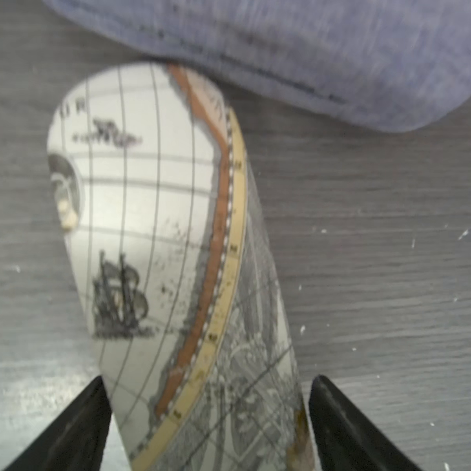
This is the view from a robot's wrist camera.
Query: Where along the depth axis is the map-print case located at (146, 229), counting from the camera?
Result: About 65 millimeters
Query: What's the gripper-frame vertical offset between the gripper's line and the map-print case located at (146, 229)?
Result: Up 61 millimeters
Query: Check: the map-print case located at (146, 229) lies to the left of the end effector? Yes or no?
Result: Yes
